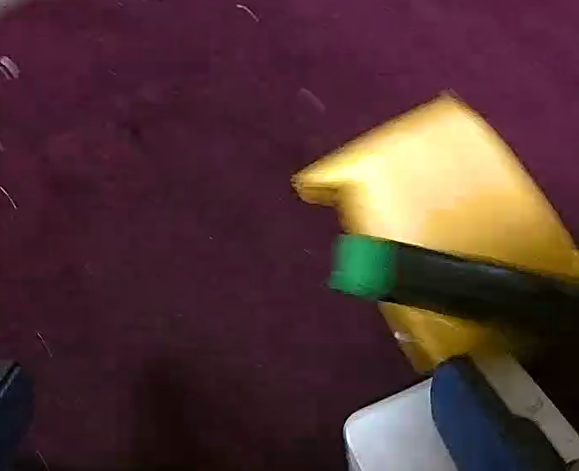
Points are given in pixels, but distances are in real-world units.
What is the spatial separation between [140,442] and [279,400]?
0.169 ft

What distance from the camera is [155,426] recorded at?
0.168 metres

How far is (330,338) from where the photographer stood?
0.179 metres

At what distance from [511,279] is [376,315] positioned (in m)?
0.069

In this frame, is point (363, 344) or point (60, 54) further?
point (60, 54)

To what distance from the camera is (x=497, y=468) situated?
0.085m

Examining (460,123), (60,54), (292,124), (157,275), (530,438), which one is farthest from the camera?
(60,54)

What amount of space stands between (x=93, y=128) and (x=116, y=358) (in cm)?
11.2

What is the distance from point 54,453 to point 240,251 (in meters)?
0.105

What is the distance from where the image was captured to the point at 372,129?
0.217 metres

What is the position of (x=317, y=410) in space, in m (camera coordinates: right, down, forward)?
(0.010, 0.059, 0.168)

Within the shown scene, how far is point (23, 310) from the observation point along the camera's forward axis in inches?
7.50

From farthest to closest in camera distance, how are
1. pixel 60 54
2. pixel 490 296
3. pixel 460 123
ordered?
pixel 60 54 > pixel 460 123 > pixel 490 296

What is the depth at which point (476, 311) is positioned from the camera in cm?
11.9

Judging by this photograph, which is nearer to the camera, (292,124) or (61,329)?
(61,329)

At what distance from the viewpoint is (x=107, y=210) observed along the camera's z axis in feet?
0.685

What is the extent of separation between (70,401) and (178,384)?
4.3 cm

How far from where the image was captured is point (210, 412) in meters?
0.170

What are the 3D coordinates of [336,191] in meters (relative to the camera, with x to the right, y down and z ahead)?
(0.016, -0.015, 0.175)

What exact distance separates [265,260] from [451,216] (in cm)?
7.3

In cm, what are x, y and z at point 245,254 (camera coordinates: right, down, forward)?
(-1.7, 0.7, 19.6)

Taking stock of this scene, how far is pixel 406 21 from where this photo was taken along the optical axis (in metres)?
0.246
